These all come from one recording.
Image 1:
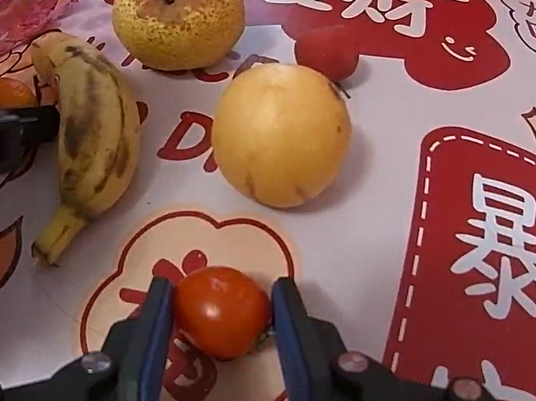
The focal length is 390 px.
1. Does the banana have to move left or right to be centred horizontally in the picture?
right
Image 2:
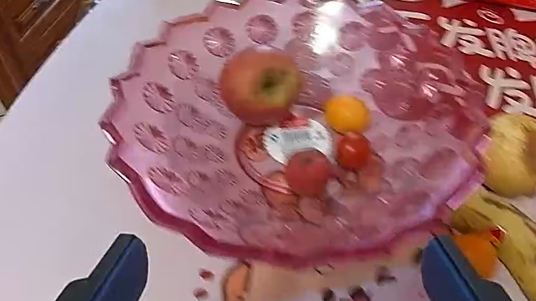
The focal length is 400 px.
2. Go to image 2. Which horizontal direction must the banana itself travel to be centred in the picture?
left
